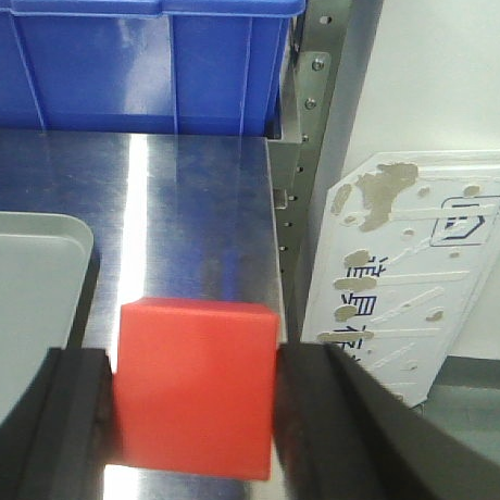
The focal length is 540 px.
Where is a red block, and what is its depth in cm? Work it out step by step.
Pixel: (194, 388)
Opposite edges: (113, 383), (274, 393)
Size in pixels = sqrt((274 - 113)**2 + (393 - 383)**2) = 161 px
Actual size ~ 3.3 cm
Depth = focal length * actual size / size in pixels = 540 * 3.3 / 161 = 11.1 cm
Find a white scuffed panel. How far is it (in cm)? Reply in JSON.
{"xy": [421, 255], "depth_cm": 91.6}
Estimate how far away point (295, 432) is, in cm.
9.6
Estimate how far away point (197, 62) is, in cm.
50.2
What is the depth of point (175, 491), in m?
0.289
